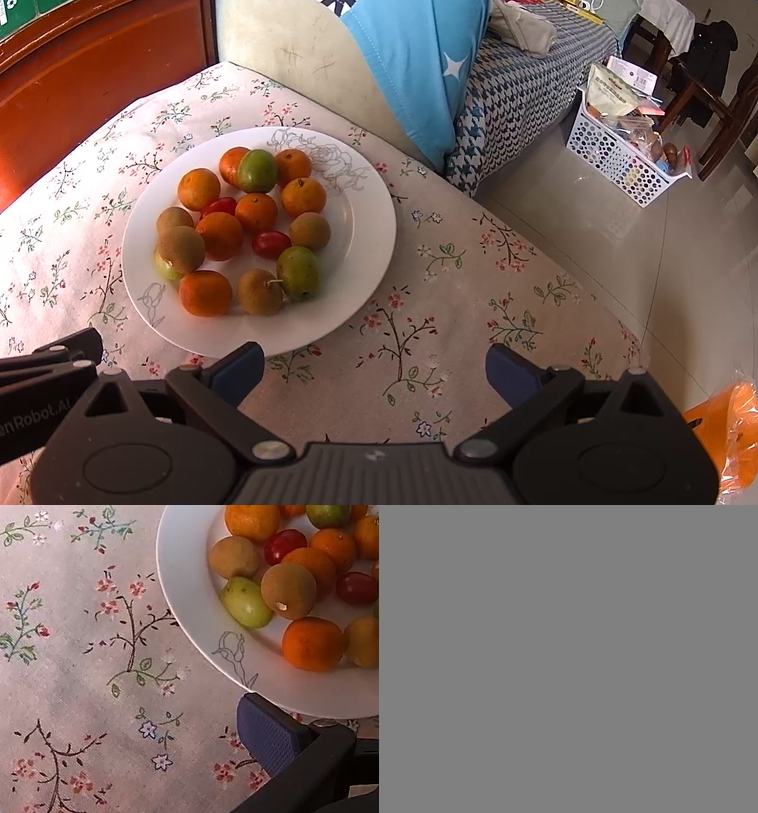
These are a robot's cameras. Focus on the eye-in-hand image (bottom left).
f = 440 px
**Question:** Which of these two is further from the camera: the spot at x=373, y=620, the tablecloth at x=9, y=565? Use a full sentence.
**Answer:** Measured from the camera, the farther of the spot at x=373, y=620 and the tablecloth at x=9, y=565 is the tablecloth at x=9, y=565.

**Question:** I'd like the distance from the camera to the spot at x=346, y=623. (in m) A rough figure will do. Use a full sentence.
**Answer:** The spot at x=346, y=623 is at a depth of 0.24 m.

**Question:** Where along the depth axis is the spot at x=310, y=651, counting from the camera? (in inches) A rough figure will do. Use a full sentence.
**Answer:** From where the picture was taken, the spot at x=310, y=651 is about 8 in away.

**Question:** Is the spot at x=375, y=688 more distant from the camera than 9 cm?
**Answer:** yes

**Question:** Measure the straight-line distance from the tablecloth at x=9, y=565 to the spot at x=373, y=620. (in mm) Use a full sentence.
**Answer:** The distance from the tablecloth at x=9, y=565 to the spot at x=373, y=620 is 217 mm.

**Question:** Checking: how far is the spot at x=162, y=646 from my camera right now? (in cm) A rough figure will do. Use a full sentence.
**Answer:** Along the camera's viewing axis, the spot at x=162, y=646 is 24 cm out.

